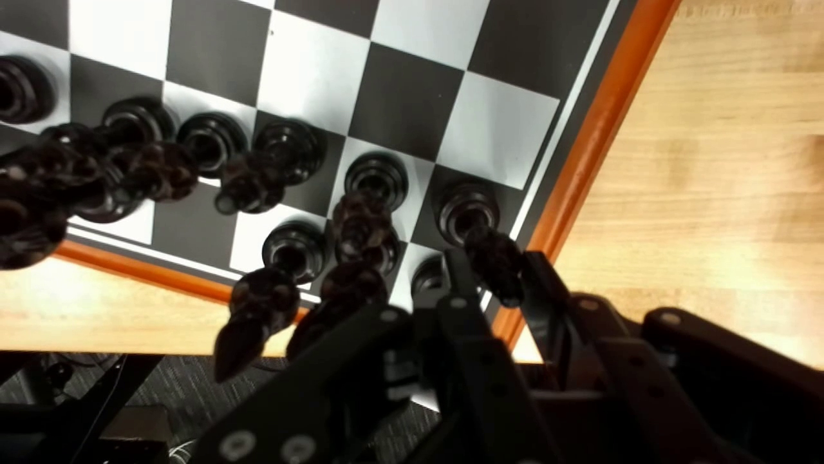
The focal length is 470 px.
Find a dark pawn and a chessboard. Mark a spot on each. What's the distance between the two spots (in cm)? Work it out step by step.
Dark pawn: at (27, 92), depth ≈ 19.6 cm
Chessboard: at (445, 82), depth ≈ 19.0 cm
Gap across the image ≈ 17.2 cm
Depth gap = 19.6 - 19.0 = 0.6 cm
Total distance = sqrt(gap across the image^2 + depth gap^2) = sqrt(17.2^2 + 0.6^2) = 17.2 cm
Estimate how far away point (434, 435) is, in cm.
8.5
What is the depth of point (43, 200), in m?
0.167
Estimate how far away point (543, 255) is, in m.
0.162
